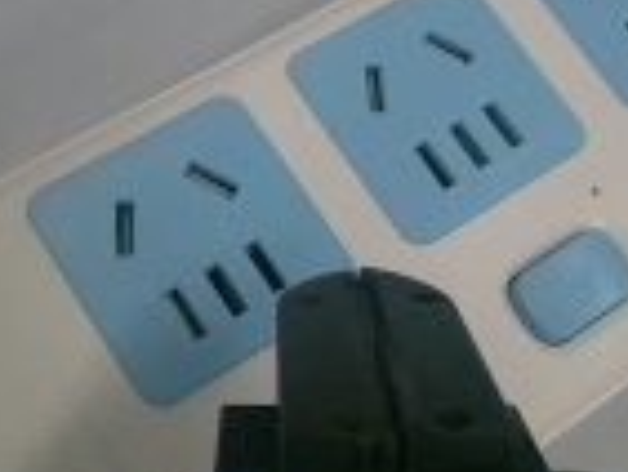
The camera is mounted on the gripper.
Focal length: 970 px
1. Any strip in view? Write 1 for yes and 0 for no.
1
